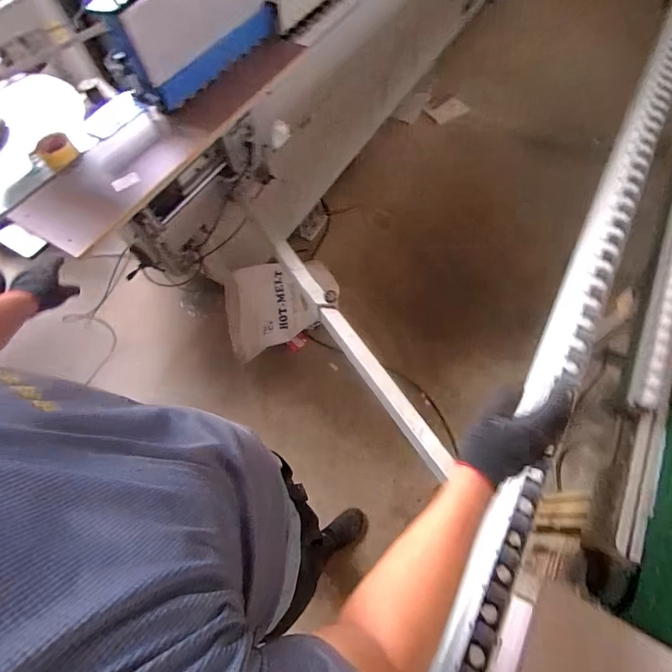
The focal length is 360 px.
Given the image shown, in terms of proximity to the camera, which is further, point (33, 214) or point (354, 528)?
point (354, 528)

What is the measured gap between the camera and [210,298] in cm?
176.3

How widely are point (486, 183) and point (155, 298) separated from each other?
6.229ft

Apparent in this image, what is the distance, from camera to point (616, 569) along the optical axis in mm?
608

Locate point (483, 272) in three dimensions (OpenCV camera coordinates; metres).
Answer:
(0.737, -0.316, 1.786)

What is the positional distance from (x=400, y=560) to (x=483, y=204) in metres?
1.979

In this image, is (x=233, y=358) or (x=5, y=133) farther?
(x=233, y=358)

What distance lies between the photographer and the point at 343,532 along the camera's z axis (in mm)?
1306

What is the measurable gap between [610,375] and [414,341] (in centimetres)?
75.3

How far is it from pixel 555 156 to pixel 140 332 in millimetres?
2291

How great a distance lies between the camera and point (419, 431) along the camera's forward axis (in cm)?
82.6

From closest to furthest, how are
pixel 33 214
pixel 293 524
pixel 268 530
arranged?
pixel 268 530, pixel 293 524, pixel 33 214

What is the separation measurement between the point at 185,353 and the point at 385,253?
1.169 metres

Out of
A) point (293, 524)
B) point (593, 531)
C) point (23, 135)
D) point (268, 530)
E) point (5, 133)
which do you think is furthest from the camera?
point (23, 135)

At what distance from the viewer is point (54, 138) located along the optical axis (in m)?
0.949

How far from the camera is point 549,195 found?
1765 mm

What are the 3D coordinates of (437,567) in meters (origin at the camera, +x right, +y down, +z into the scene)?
(0.110, 0.251, 0.387)

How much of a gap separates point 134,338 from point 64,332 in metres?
0.270

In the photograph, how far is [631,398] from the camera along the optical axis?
2.247 ft

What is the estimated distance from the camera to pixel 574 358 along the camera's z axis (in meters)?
0.624

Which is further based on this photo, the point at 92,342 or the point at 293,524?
the point at 92,342

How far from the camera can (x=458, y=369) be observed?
159.6 cm

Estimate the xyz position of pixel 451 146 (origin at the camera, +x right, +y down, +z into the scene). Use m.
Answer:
(0.748, -1.229, 2.319)
